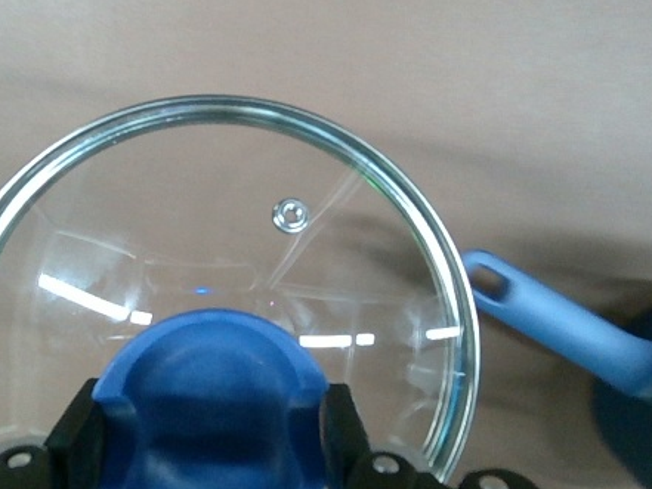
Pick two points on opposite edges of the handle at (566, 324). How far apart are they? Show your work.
Physical span ≈ 3.0 cm
Edge pixels: (553, 349), (577, 305)
Span in pixels = √((577 − 553)² + (349 − 305)²) = 50 px
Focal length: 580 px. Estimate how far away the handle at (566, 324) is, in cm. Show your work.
Distance = focal length × physical span / span in pixels = 580 × 3.0 / 50 = 34.8 cm
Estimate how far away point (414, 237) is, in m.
0.186
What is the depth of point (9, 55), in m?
0.385
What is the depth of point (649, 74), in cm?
37.9
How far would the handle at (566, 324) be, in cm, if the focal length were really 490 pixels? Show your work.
Distance = focal length × physical span / span in pixels = 490 × 3.0 / 50 = 29.4 cm
